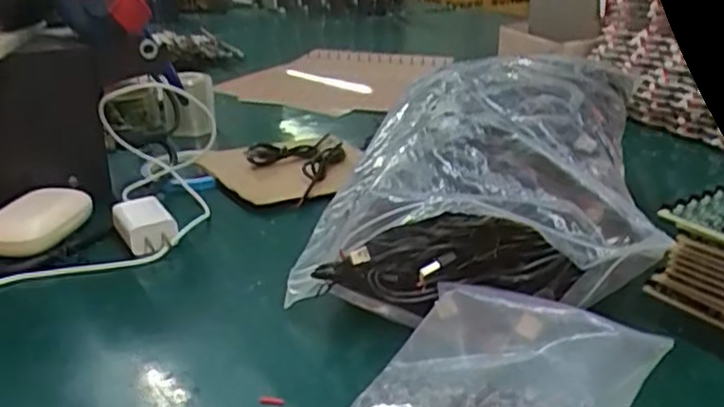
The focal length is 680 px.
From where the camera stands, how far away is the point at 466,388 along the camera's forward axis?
0.341 metres

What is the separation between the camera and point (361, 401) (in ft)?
1.116

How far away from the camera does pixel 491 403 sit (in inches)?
12.95

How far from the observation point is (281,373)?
37.8cm

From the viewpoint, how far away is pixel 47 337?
41.9 centimetres

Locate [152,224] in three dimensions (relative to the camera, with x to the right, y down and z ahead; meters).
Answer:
(-0.158, 0.016, 0.511)

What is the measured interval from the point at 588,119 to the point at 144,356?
13.18 inches

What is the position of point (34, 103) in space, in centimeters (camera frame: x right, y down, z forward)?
(-25.4, -7.8, 52.6)

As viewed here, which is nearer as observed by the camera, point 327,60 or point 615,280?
point 615,280

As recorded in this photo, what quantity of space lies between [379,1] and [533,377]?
1690mm

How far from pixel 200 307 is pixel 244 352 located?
0.069m

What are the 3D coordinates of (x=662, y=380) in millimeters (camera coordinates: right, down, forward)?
(163, 97, 368)

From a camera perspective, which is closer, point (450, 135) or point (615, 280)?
point (615, 280)

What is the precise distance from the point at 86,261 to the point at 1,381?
130mm

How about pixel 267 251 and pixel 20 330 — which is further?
pixel 267 251

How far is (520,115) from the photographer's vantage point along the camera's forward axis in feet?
1.539

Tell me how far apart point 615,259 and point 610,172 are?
3.77 inches

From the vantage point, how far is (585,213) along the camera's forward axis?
0.410 m

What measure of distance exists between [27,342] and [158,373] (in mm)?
98

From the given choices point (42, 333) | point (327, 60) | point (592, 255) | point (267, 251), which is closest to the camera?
point (592, 255)

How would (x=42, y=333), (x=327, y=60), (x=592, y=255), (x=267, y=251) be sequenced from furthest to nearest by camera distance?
(x=327, y=60), (x=267, y=251), (x=42, y=333), (x=592, y=255)

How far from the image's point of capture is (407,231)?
410mm

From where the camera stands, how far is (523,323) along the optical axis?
1.265 feet
